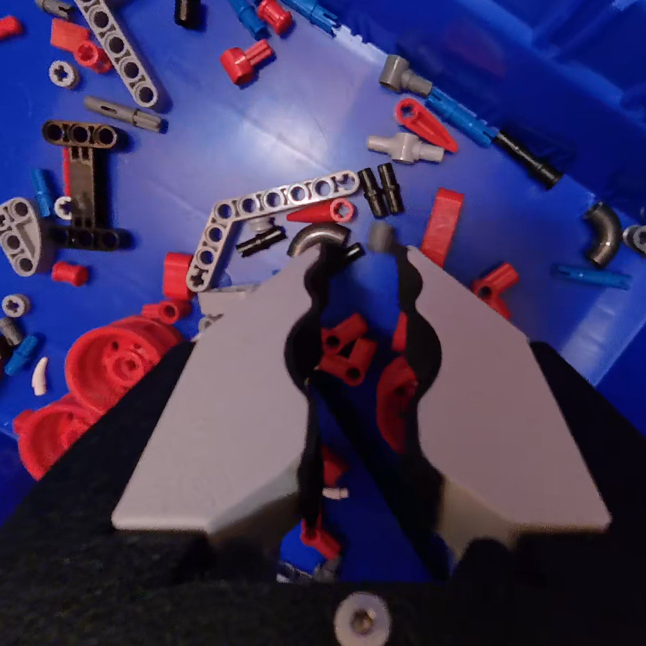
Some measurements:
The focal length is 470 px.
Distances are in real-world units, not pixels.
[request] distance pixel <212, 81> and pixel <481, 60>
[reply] 84 millimetres.
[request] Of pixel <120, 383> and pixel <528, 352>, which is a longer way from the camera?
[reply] Pixel <120, 383>.
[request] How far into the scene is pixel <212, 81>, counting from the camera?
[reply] 149 millimetres.
